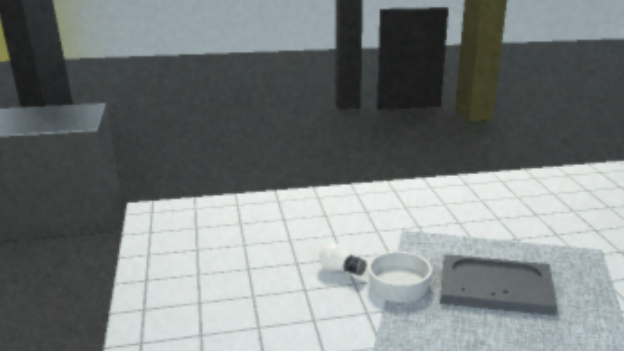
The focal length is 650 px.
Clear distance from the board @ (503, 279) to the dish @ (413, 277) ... 1 centimetre
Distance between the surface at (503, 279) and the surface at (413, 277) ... 9 centimetres
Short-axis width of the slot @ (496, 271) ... 4 centimetres
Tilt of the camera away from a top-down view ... 66 degrees
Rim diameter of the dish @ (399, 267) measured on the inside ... 6 centimetres
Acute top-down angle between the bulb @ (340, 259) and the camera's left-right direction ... 37 degrees
